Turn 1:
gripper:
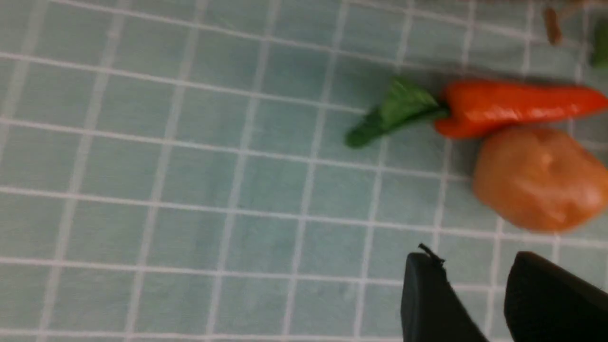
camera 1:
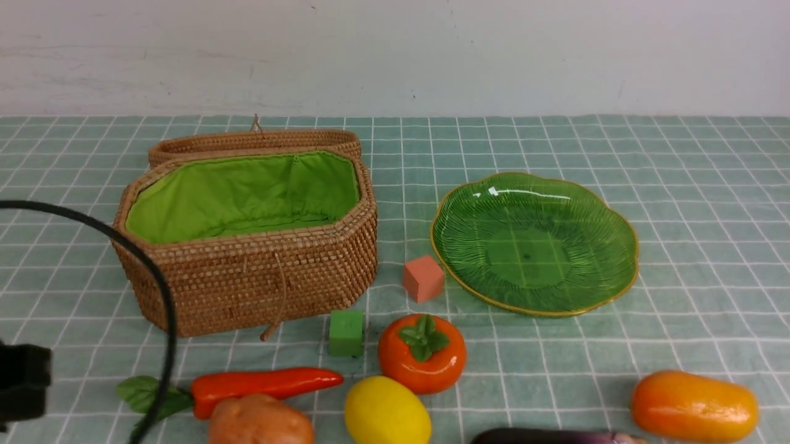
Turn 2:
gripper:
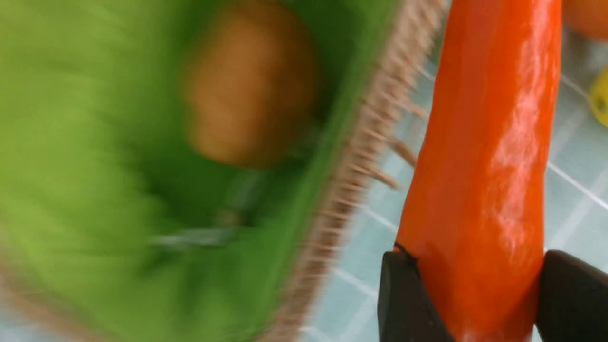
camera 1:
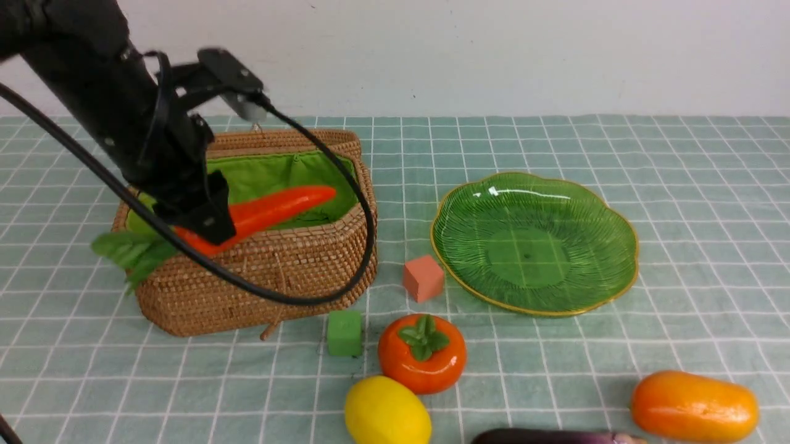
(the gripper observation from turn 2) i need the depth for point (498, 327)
106 mm
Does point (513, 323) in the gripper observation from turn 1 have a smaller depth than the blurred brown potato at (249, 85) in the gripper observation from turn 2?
yes
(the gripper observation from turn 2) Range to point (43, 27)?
194 mm
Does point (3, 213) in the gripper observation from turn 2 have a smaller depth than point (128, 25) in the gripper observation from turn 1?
yes
